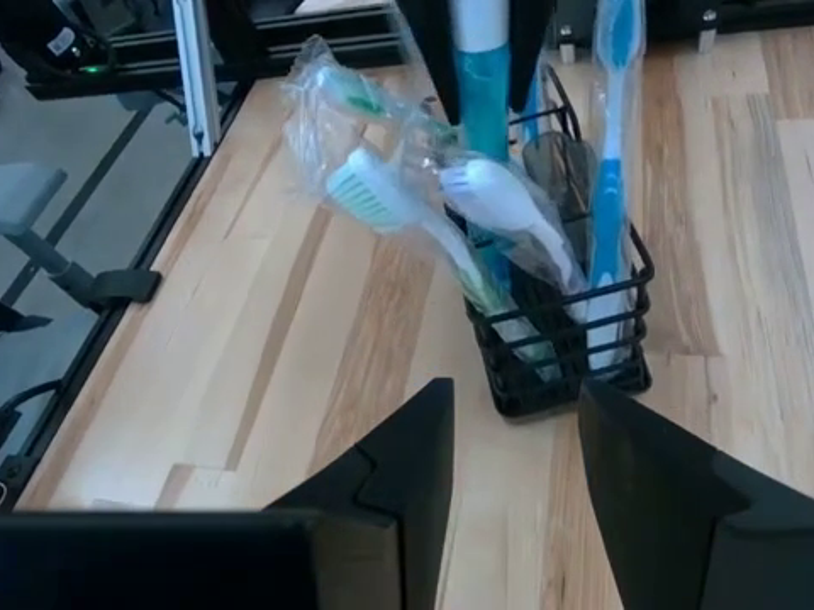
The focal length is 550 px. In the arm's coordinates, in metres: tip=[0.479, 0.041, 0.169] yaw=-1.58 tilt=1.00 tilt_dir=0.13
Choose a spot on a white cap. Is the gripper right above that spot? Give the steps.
White cap: at (492, 26)
Where the gripper would land: (569, 570)
Offset right in the picture ≈ 0.000 m
Offset up in the picture ≈ 0.128 m
Picture right, in the arm's axes = (cos(yaw), sin(yaw)) = (cos(-1.58), sin(-1.58)) = (-0.009, -1.000)
Picture up, in the arm's axes = (-sin(yaw), cos(yaw)) = (1.000, -0.009)
Move = offset right · picture right + offset up · picture up = 0.000 · (-0.009, -1.000) + 0.128 · (1.000, -0.009) = (0.128, -0.001) m
Target = tip + move = (0.479, 0.041) + (0.128, -0.001) = (0.607, 0.040) m
Distance to move = √(0.128² + (-0.001)²) = 0.128 m
Lined up (within 0.02 m)? 0.128 ≥ 0.02, so no
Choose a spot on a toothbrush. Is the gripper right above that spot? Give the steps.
Toothbrush: at (609, 197)
Where the gripper would land: (569, 570)
Offset right in the picture ≈ 0.034 m
Offset up in the picture ≈ 0.112 m
Picture right, in the arm's axes = (cos(yaw), sin(yaw)) = (cos(-1.58), sin(-1.58)) = (-0.009, -1.000)
Picture up, in the arm's axes = (-sin(yaw), cos(yaw)) = (1.000, -0.009)
Move = offset right · picture right + offset up · picture up = 0.034 · (-0.009, -1.000) + 0.112 · (1.000, -0.009) = (0.112, -0.035) m
Target = tip + move = (0.479, 0.041) + (0.112, -0.035) = (0.591, 0.006) m
Distance to move = √(0.112² + (-0.035)²) = 0.117 m
Lined up (within 0.02 m)? 0.117 ≥ 0.02, so no
